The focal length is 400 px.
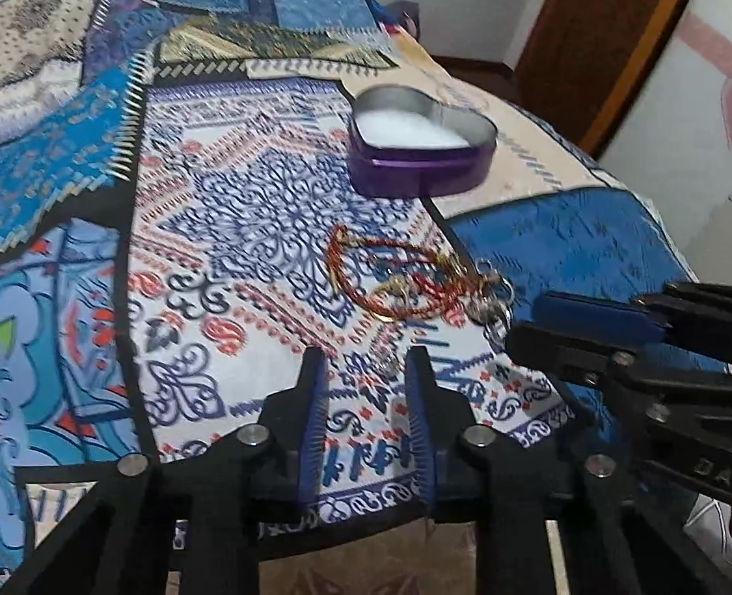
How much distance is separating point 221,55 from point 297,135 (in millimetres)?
131

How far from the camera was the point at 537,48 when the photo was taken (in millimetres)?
1728

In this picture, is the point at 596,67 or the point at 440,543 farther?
the point at 596,67

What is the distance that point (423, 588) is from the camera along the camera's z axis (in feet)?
0.33

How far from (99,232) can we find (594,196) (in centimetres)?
31.4

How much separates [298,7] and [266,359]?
0.73 meters

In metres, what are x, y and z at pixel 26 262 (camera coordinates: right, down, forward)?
(-0.147, -0.011, 0.126)

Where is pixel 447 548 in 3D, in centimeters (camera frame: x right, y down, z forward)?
(2.6, 8.1, 10.8)

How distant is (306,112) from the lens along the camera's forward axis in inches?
11.38

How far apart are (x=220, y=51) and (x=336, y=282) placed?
0.27 m

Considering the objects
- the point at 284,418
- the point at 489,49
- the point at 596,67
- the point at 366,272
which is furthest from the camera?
the point at 489,49

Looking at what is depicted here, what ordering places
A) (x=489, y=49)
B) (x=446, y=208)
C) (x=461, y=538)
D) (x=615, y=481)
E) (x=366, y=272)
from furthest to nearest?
1. (x=489, y=49)
2. (x=446, y=208)
3. (x=366, y=272)
4. (x=461, y=538)
5. (x=615, y=481)

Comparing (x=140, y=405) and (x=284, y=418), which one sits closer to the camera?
(x=284, y=418)

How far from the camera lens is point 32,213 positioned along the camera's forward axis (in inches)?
6.55

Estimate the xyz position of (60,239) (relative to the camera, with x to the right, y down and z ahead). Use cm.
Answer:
(-13.8, -2.2, 14.0)

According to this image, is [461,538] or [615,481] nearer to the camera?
[615,481]

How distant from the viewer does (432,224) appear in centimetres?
22.4

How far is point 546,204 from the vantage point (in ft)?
0.79

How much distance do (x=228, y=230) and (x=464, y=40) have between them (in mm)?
2099

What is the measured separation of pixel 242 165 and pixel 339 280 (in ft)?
0.36

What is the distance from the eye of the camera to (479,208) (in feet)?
0.77

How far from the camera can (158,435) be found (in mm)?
121

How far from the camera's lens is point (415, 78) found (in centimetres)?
35.0
